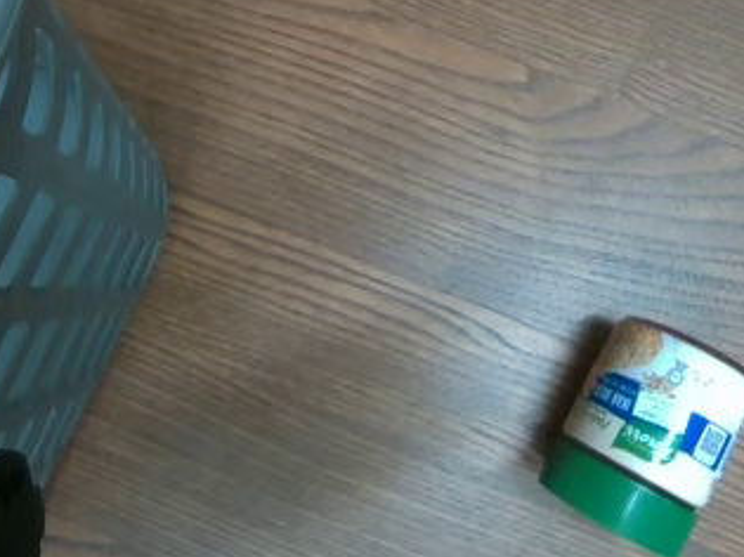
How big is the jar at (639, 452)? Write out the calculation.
True span ≈ 8.2 cm
Edge pixels: (604, 524), (695, 342)
Apparent span = √((695 - 604)² + (524 - 342)²) = 203 px
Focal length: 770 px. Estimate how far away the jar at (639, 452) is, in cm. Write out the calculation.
Depth = focal length × true span / apparent span = 770 × 8.2 / 203 = 31.1 cm
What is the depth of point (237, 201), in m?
0.374
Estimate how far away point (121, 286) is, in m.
0.300
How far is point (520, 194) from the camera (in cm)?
38.2
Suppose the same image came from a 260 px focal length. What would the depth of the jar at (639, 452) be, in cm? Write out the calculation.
Depth = focal length × true span / apparent span = 260 × 8.2 / 203 = 10.5 cm
